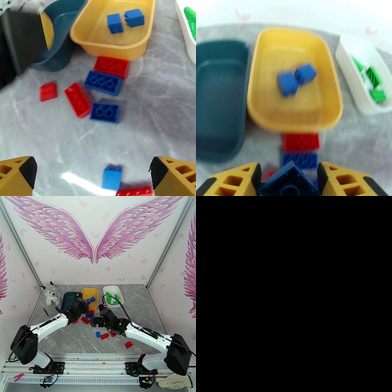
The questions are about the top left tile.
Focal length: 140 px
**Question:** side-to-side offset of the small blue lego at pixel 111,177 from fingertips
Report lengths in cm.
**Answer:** About 3.0 centimetres right, I think.

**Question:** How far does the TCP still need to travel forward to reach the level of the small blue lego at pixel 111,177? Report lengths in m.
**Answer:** It's 0.058 metres.

